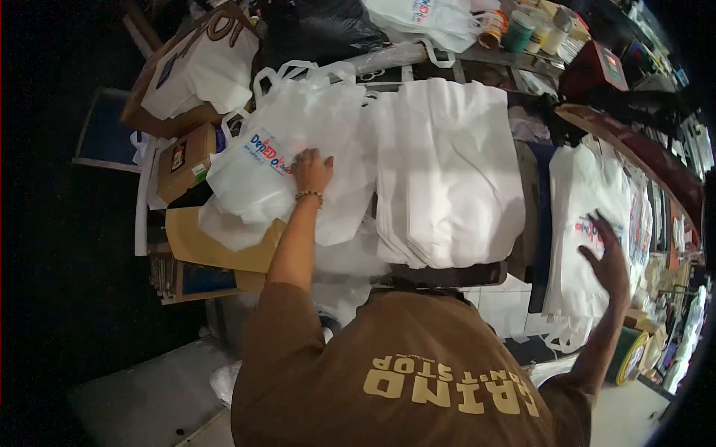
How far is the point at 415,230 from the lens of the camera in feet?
1.564

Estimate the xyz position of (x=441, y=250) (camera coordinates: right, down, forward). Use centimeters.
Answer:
(15.4, 5.7, 48.1)

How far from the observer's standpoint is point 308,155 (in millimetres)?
559

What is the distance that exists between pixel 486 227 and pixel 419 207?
0.521 ft

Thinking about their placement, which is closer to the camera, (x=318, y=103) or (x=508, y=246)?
(x=508, y=246)

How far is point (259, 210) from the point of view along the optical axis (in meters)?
0.503

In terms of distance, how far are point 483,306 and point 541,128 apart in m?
1.111

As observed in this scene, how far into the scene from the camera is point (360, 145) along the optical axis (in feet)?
1.951

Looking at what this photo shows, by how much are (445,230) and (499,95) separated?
1.252 feet

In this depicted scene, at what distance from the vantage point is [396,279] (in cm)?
61.0

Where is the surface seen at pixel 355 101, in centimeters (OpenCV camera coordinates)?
(-4.3, -34.7, 58.0)

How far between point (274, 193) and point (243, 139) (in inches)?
11.79

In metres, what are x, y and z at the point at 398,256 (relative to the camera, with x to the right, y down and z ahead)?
(0.065, 0.076, 0.534)

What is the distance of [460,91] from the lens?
0.460m

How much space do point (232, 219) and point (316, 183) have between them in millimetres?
238

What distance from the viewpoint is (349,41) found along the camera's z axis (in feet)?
1.727

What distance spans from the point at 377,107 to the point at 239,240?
49.6cm

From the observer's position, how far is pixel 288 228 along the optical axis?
0.440 metres

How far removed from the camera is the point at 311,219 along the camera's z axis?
0.476 m
